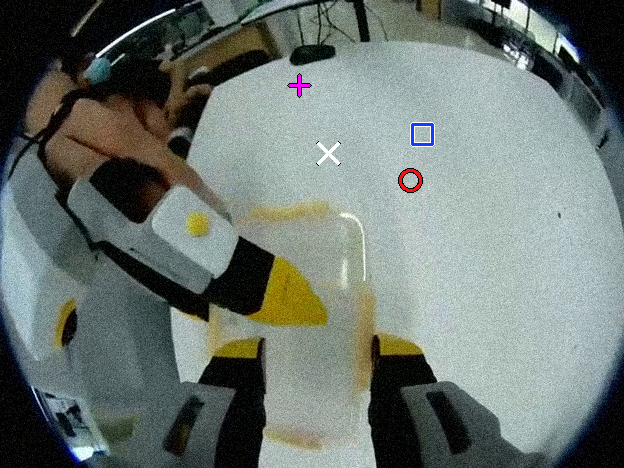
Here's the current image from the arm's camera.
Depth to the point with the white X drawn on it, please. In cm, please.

about 23.3 cm

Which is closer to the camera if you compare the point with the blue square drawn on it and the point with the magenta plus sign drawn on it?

the point with the blue square drawn on it

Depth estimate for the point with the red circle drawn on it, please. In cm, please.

about 20.1 cm

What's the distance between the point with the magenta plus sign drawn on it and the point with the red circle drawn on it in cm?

about 27.0 cm

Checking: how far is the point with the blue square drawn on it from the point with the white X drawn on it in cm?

about 12.8 cm

